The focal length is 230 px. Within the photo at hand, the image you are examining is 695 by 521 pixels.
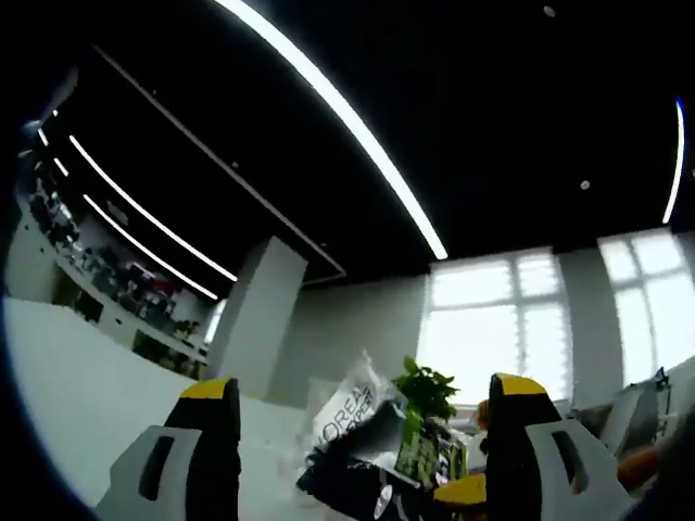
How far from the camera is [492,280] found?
235.0cm

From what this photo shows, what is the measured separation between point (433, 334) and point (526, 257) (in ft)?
4.784

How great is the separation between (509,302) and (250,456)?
8.449ft

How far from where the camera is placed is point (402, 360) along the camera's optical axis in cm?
241.6

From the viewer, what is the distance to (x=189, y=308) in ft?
12.776

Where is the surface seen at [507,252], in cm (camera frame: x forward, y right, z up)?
(240.2, 182.8, 26.9)

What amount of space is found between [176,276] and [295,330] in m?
2.912

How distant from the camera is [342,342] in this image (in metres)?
3.026

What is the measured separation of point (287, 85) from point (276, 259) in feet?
7.158

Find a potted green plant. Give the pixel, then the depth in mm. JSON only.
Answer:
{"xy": [427, 389], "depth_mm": 833}

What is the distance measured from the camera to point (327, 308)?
3.559m

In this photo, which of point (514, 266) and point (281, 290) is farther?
point (281, 290)

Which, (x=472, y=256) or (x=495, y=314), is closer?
(x=495, y=314)

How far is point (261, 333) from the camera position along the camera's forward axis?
103.04 inches

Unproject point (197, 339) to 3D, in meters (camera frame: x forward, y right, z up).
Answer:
(3.787, -3.371, -1.353)

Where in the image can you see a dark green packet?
[427, 455]

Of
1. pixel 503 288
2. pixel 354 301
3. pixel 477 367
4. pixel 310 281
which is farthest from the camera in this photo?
pixel 310 281

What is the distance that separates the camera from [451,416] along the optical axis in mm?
808

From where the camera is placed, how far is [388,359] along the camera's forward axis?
251.4cm
